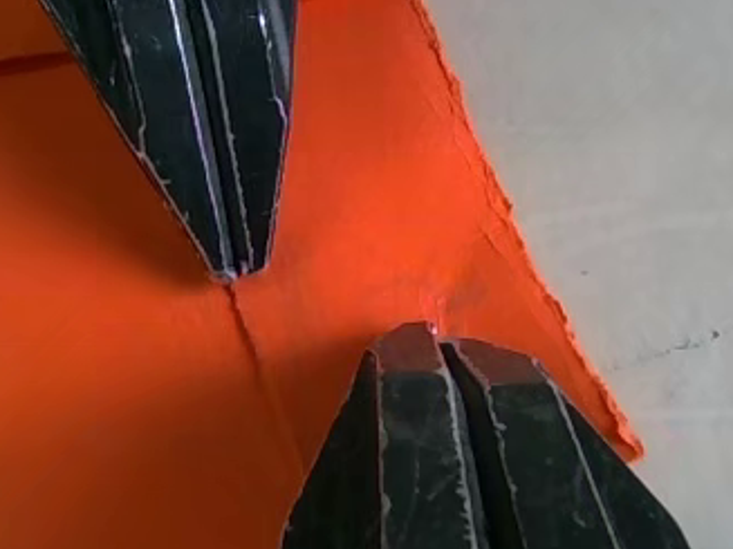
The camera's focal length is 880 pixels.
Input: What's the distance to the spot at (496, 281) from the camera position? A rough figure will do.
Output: Around 0.11 metres
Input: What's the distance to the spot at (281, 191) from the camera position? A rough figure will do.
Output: Around 0.12 metres
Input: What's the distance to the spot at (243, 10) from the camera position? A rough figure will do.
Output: Around 0.10 metres
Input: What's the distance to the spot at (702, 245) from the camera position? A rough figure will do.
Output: Around 0.12 metres
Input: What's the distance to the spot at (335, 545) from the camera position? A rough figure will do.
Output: Around 0.06 metres
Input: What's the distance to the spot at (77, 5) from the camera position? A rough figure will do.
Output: Around 0.10 metres
